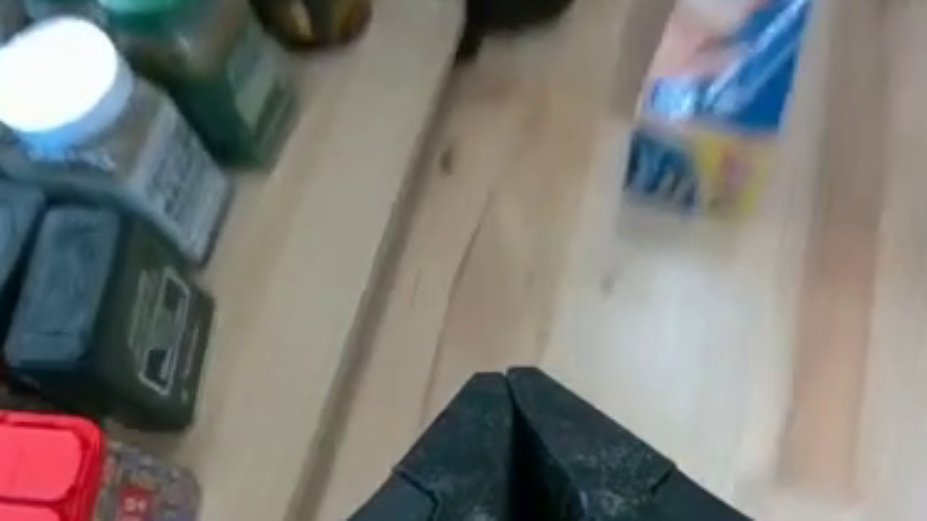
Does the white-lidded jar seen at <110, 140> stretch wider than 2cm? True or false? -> true
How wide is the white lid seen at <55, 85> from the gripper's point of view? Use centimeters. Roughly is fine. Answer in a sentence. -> Width-wise, the white lid seen at <55, 85> comes in at 4cm.
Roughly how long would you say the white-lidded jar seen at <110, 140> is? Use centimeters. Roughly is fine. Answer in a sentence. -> The estimated length of the white-lidded jar seen at <110, 140> is 11cm.
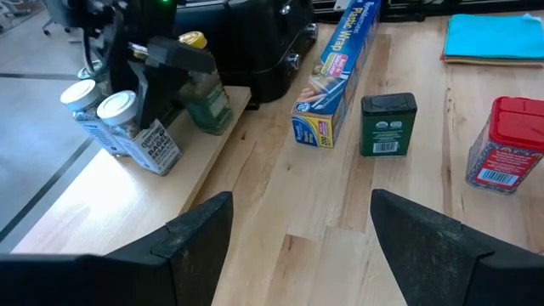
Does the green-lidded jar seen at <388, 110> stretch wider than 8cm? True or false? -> false
